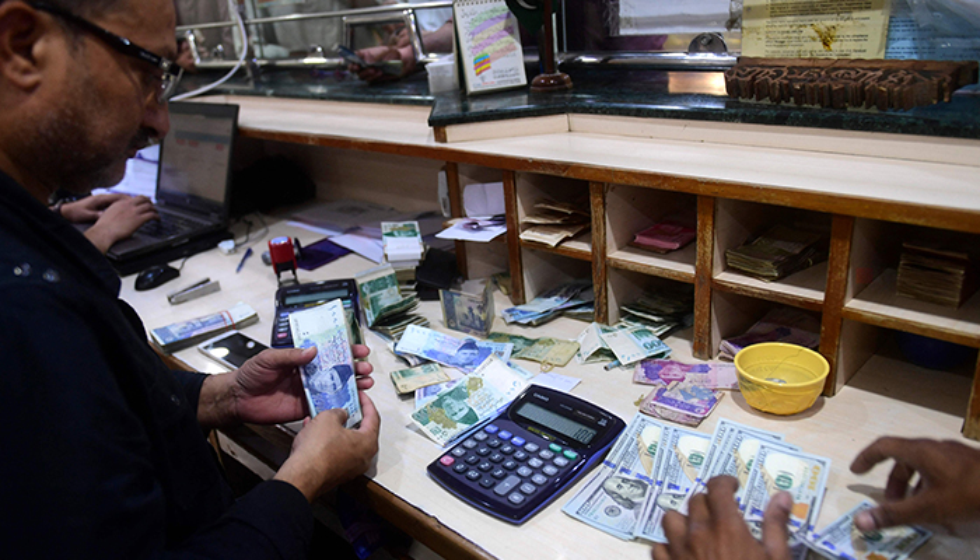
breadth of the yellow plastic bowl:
4 inches
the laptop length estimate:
13 inches
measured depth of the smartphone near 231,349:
48 inches
